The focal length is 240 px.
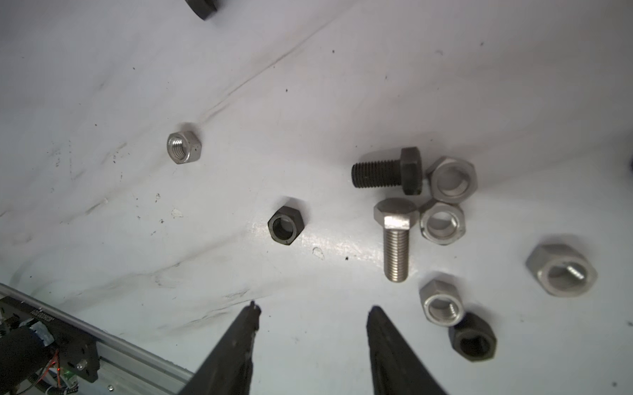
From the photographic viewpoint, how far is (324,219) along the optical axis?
0.178 meters

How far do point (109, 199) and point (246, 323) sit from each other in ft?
0.815

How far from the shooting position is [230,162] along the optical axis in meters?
0.187

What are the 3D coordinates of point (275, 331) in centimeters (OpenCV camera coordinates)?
(-3.7, 11.3, 22.0)

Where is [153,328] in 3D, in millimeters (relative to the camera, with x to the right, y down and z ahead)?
(-186, 140, 272)

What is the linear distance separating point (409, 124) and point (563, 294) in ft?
0.392

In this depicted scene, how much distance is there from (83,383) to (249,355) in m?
0.464

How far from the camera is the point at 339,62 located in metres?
0.146

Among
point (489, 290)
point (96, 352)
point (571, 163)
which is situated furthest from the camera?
point (96, 352)

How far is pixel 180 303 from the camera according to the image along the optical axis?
24.8 cm

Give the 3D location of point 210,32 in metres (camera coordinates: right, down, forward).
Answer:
(-0.077, -0.112, 0.164)

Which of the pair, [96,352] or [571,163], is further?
[96,352]

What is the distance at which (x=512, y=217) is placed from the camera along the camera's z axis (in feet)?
0.470

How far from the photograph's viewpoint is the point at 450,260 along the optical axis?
16.0 cm

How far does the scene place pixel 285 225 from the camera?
7.29 inches

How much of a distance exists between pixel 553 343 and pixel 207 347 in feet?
0.935

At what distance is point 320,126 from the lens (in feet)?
0.526

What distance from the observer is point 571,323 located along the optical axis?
149mm

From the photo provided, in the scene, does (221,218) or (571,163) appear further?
(221,218)

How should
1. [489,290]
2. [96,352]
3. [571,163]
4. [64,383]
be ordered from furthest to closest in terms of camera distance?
[64,383]
[96,352]
[489,290]
[571,163]

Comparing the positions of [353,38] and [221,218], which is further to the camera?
[221,218]

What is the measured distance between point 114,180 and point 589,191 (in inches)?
14.27

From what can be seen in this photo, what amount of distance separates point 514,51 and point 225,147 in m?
0.189
